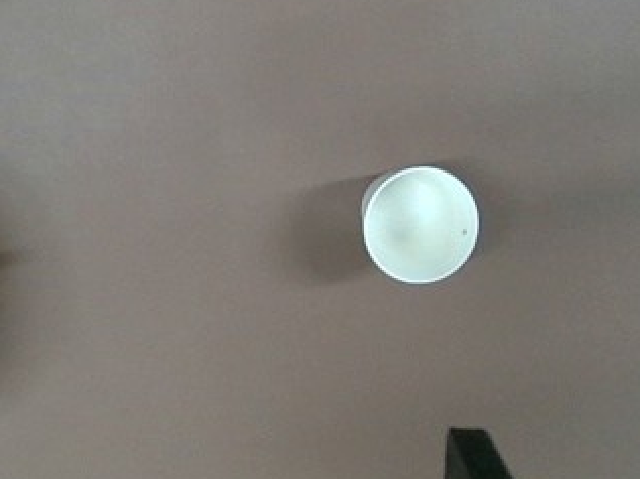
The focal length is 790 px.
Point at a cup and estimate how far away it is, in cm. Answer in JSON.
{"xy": [421, 216], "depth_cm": 51.5}
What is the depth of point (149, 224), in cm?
60.1
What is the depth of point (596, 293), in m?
0.611
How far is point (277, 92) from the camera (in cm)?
59.2
